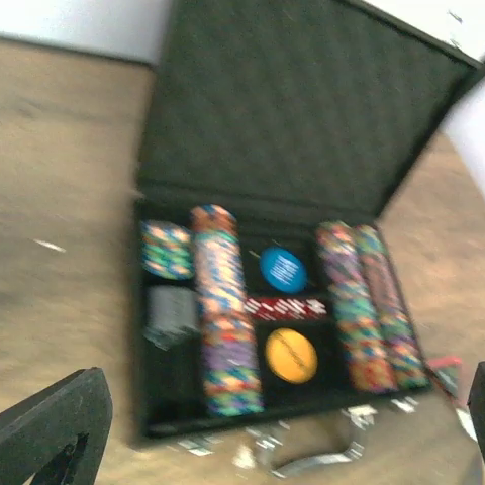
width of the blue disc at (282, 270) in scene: 2in.
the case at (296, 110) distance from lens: 14in.
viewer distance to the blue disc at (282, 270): 17in.
